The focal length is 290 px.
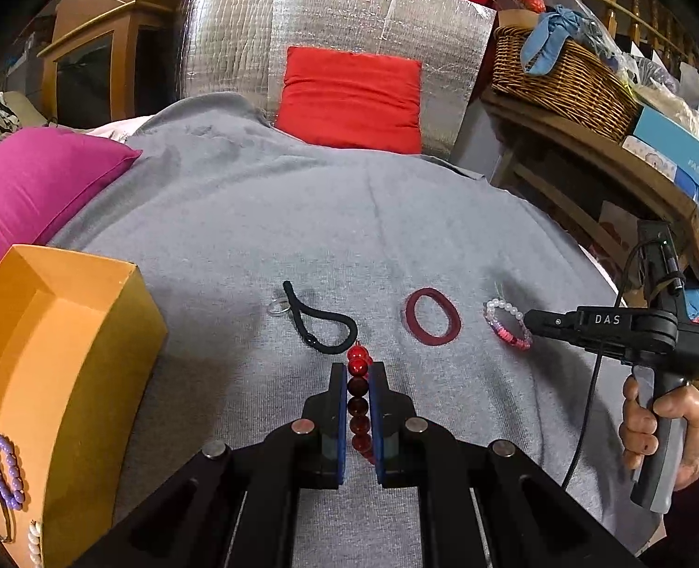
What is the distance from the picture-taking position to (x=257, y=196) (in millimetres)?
334

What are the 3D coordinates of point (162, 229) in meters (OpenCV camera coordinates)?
(-0.203, -0.062, 0.261)

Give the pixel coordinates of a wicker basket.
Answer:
(566, 76)

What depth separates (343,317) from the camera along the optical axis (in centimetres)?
20.2

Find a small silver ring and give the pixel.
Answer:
(278,307)

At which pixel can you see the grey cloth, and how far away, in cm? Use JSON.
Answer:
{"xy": [260, 220], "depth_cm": 29.1}

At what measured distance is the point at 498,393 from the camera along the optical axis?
0.177m

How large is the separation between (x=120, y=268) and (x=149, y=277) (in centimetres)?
10.2

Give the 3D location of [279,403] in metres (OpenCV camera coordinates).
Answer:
(-0.042, 0.071, 0.156)

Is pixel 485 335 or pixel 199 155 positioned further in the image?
pixel 199 155

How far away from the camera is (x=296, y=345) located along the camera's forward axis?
0.617 feet

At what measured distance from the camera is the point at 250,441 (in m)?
0.134

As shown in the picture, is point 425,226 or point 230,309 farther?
point 425,226

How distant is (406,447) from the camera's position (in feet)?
0.229

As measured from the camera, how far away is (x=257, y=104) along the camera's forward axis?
2.515 ft

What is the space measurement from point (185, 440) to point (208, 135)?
1.546 ft

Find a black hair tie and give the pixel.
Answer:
[323,322]

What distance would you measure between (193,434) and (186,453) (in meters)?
0.013

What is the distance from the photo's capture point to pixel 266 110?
0.775 metres

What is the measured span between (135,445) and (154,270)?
15.7 cm

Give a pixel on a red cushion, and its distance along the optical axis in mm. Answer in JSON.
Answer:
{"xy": [354, 97], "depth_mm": 652}

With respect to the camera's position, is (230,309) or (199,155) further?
(199,155)

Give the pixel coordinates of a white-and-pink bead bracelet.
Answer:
(509, 322)
